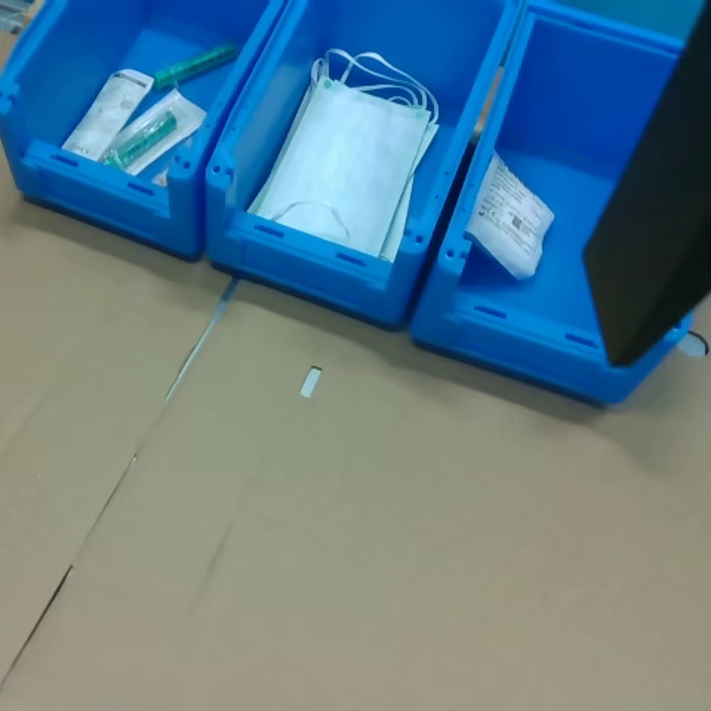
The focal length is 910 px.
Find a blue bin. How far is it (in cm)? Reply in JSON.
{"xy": [80, 40], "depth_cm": 68.9}
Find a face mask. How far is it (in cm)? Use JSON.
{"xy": [336, 185], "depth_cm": 69.3}
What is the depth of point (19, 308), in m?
0.638
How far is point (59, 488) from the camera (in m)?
0.556
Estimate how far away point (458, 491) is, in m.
0.581
